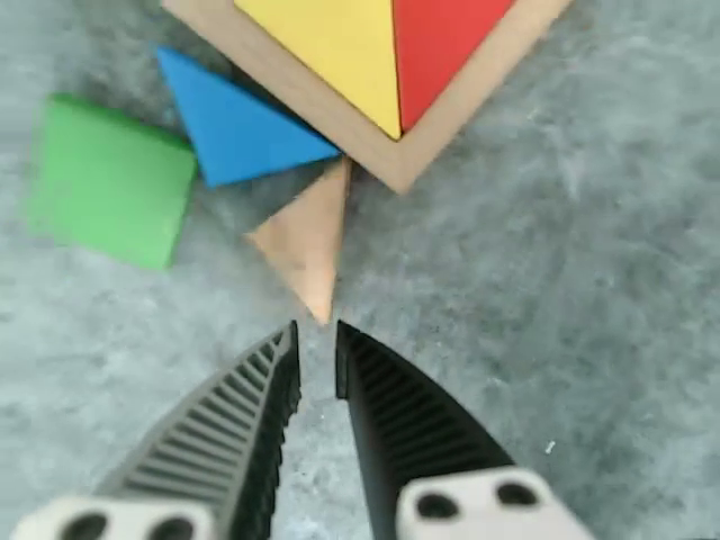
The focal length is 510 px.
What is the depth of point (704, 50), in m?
0.120
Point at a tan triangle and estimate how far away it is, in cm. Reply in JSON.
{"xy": [306, 239], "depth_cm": 13.2}
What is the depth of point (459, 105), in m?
0.113
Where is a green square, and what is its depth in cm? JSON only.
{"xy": [110, 181], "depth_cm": 12.1}
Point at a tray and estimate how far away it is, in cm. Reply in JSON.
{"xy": [449, 113], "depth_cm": 11.4}
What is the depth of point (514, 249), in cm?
13.7
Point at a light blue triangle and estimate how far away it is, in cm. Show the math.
Pixel: (231, 128)
Edges: (204, 175), (252, 94)
Apparent size = √((252 − 204)² + (175 − 94)²) = 94 px
Physical size ≈ 2.2 cm
Distance = focal length × physical size / apparent size = 510 × 2.2 / 94 = 11.9 cm
